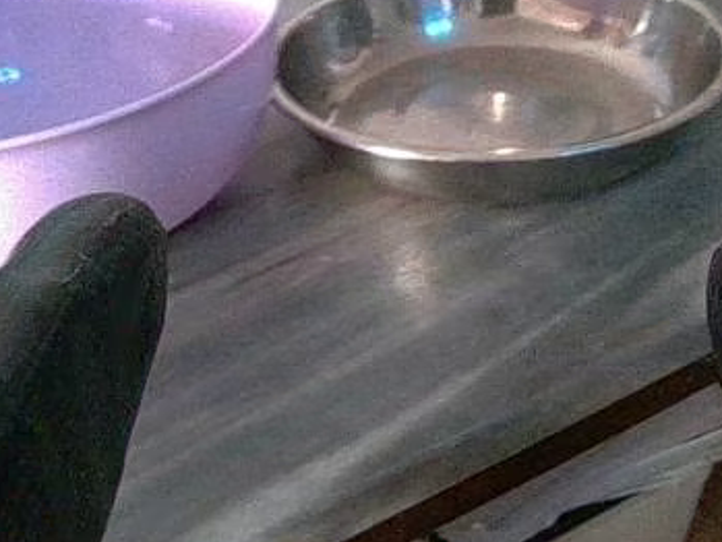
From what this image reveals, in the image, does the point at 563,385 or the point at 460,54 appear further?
the point at 460,54

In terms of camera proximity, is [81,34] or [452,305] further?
[81,34]

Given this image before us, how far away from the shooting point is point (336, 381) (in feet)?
0.679

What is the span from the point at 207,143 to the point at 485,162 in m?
0.074

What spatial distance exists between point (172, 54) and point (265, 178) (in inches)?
2.12

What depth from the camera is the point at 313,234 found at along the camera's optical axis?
0.254 meters

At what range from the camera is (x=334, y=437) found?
193 millimetres

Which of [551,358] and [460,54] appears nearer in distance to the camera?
[551,358]

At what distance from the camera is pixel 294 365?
0.698ft

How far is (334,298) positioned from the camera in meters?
0.230

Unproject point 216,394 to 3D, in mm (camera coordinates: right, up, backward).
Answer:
(-35, -30, -207)

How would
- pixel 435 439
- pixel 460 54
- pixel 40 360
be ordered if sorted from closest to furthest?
pixel 40 360
pixel 435 439
pixel 460 54

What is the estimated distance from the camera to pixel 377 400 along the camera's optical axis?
201 mm

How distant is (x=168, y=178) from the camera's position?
215 mm

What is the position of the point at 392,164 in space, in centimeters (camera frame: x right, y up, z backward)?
(0.9, 3.1, -23.9)

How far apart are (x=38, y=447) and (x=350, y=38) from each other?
272 mm

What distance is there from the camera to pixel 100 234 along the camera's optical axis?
8.7cm

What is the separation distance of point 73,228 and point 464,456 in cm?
13.0

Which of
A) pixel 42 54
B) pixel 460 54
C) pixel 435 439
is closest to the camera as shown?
pixel 435 439

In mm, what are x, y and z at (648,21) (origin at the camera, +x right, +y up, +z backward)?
(109, 94, -306)

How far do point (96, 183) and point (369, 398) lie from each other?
0.083 metres

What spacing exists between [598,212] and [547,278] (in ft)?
0.116

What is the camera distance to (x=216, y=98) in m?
0.209
